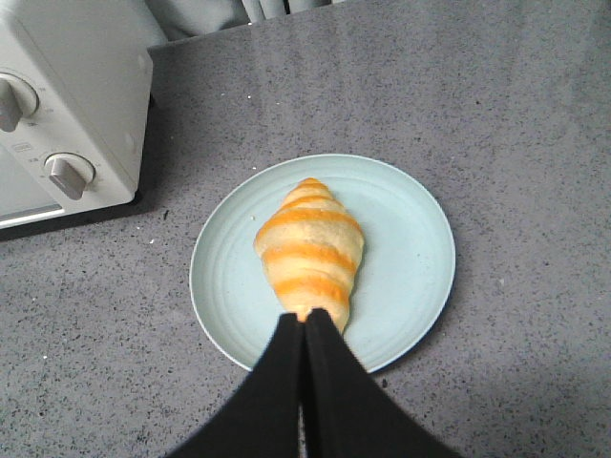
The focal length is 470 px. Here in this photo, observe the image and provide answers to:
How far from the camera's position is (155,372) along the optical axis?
0.347m

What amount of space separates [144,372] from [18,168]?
188 millimetres

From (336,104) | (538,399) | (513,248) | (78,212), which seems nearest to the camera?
(538,399)

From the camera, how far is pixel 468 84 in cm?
47.4

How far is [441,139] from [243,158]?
18.9cm

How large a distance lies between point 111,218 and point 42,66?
0.172 meters

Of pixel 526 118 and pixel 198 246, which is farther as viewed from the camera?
pixel 526 118

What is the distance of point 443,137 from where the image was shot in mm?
437

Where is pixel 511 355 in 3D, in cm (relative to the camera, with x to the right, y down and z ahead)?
(13.7, 9.0, 31.2)

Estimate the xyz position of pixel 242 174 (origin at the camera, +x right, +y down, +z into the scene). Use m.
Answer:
(-0.059, -0.042, 0.453)

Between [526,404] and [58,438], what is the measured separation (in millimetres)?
312

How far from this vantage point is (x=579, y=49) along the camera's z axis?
478 millimetres

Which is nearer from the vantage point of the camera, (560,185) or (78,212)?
(560,185)

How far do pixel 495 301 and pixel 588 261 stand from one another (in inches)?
2.96

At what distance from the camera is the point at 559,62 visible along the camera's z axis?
471 millimetres

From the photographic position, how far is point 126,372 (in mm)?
351

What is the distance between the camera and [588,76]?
45.3 cm

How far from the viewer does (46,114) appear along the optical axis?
0.329 metres

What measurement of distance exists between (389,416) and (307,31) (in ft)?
1.871

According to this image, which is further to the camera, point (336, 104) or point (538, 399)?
point (336, 104)

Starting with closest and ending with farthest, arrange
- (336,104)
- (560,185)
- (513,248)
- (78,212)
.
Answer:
1. (513,248)
2. (560,185)
3. (78,212)
4. (336,104)

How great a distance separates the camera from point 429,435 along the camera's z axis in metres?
0.066

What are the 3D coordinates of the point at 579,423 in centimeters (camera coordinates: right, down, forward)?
(16.4, 12.2, 28.2)
